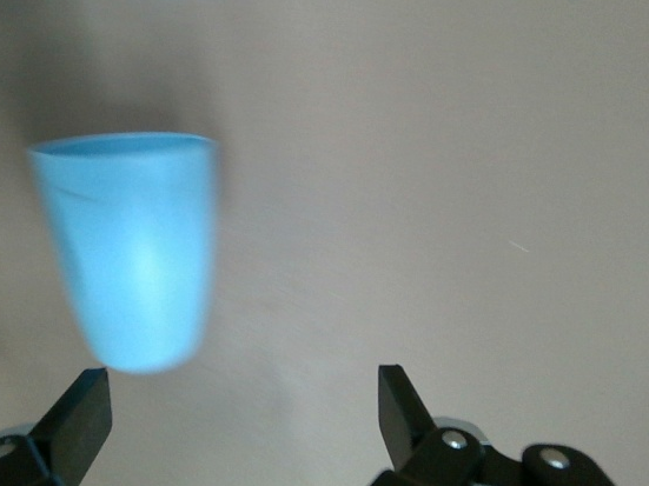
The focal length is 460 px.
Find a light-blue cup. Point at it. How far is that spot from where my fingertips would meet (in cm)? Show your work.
Where the fingertips would meet: pixel (245, 373), depth: about 16.4 cm
Light-blue cup: pixel (128, 199), depth: about 19.7 cm
Forward = object depth - fingertip depth = 19.7 - 16.4 = 3.3 cm
Right of the fingertips: about -5.2 cm
Down from the fingertips: about -6.3 cm
Distance = sqrt(forward^2 + right^2 + down^2) = sqrt(3.3^2 + (-5.2)^2 + (-6.3)^2) = 8.8 cm
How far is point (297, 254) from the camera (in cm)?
28.8
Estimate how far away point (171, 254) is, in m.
0.214
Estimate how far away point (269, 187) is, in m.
0.279
